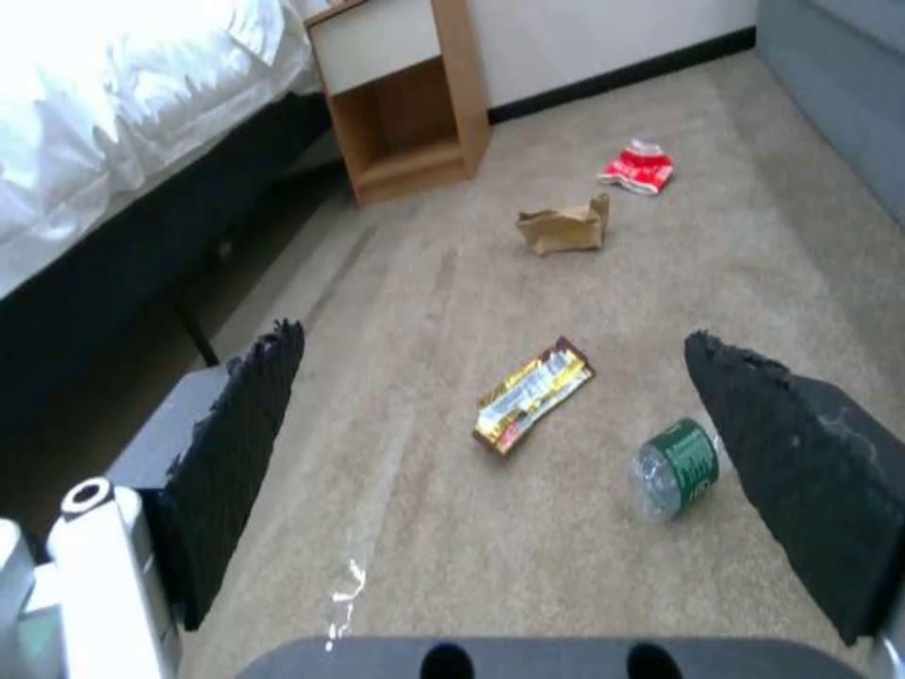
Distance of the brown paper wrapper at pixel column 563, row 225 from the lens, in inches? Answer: 35.8 inches or so.
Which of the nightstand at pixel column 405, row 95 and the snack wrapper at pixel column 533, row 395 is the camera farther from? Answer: The more distant is the nightstand.
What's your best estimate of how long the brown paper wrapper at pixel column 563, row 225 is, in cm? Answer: Probably 16.7 centimetres.
